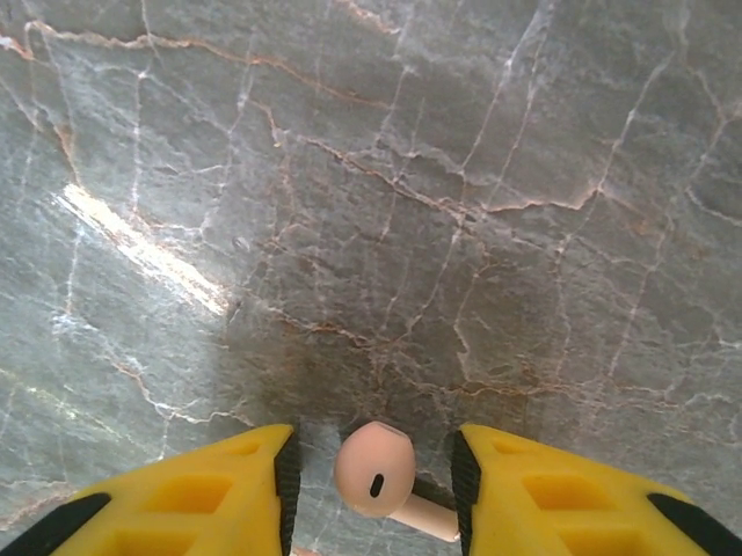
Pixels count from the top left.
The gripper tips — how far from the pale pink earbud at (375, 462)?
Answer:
0.7 centimeters
